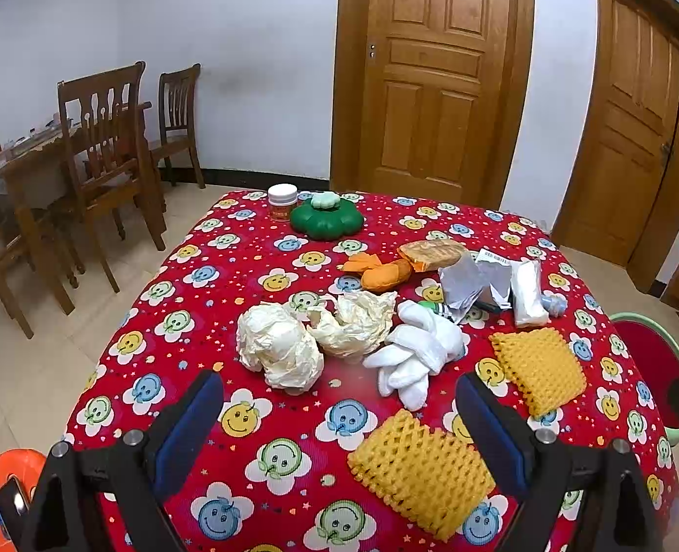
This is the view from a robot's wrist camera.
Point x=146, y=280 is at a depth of 116.3 cm.
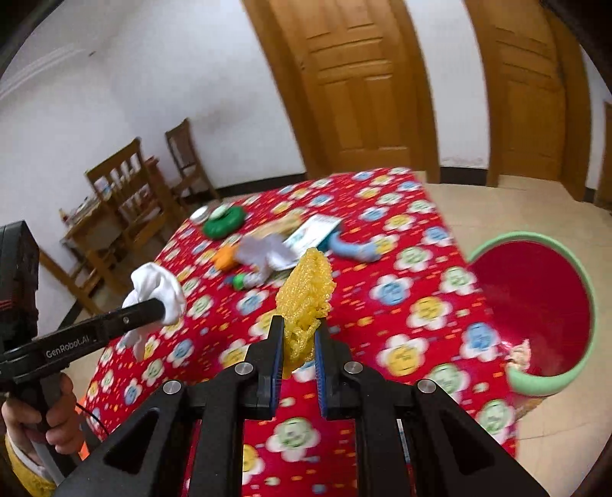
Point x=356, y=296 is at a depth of 23.7 cm.
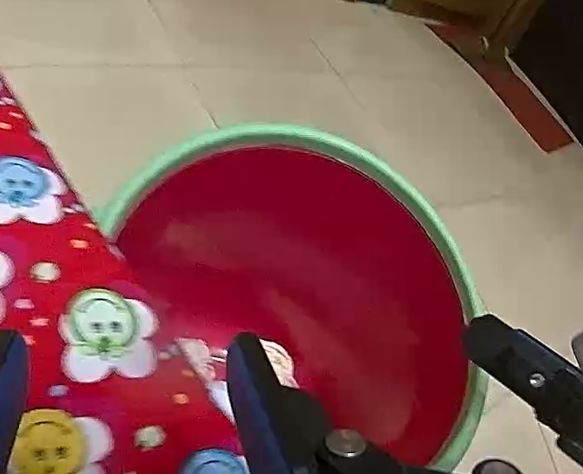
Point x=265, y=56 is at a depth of 143.1 cm.
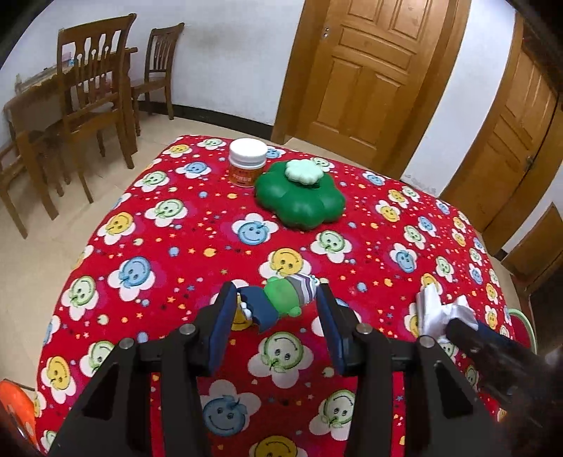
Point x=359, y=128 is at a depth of 140.2 cm.
